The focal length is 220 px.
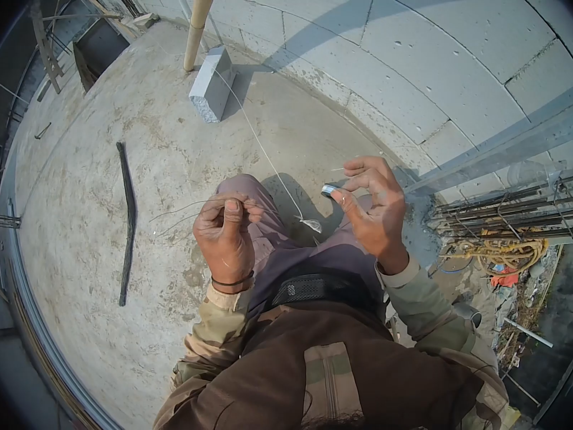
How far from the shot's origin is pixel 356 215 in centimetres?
27.2

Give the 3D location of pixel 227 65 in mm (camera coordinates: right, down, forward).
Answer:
(-269, -663, 791)

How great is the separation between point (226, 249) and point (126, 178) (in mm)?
989

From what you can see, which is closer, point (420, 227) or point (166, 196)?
point (420, 227)

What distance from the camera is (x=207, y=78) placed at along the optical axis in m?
0.70

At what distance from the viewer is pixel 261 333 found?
0.37 meters

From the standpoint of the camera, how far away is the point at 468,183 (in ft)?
1.73

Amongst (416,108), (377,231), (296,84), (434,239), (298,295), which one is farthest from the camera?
(296,84)

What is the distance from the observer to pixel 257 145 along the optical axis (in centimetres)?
86.5

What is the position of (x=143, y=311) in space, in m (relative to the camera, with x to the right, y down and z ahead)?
(-0.703, 0.468, 0.834)

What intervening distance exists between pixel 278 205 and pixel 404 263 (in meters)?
0.60

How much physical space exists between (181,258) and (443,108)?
1.05 metres

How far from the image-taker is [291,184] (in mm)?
841

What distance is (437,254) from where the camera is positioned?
790 mm

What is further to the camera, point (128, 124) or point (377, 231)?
point (128, 124)

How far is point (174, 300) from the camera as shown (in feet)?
2.74

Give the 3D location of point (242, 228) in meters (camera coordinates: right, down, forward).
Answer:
(-0.065, 0.020, 0.325)

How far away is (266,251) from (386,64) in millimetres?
580

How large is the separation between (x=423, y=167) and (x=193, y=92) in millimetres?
914

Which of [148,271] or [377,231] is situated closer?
[377,231]

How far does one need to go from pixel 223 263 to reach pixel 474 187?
28.74 inches

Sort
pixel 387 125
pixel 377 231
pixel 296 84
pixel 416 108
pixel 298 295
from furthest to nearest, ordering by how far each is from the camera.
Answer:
pixel 296 84 → pixel 387 125 → pixel 416 108 → pixel 298 295 → pixel 377 231

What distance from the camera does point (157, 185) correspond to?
887 millimetres
